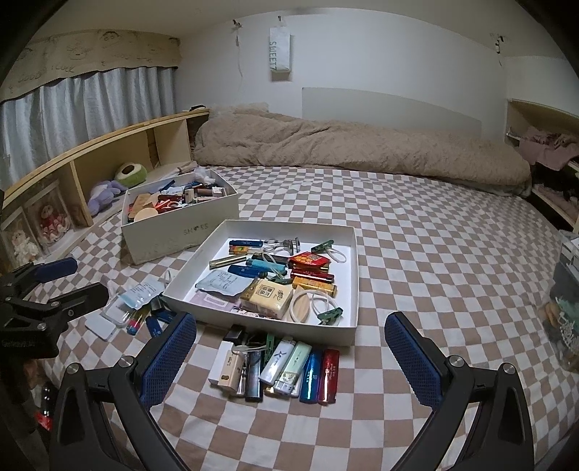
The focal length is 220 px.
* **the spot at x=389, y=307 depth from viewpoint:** 348 millimeters
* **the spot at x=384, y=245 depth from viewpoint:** 504 millimeters
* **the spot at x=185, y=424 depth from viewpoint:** 190 millimeters
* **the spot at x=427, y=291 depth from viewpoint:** 370 millimeters
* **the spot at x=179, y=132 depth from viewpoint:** 974 millimeters
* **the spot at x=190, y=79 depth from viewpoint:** 1060 millimeters
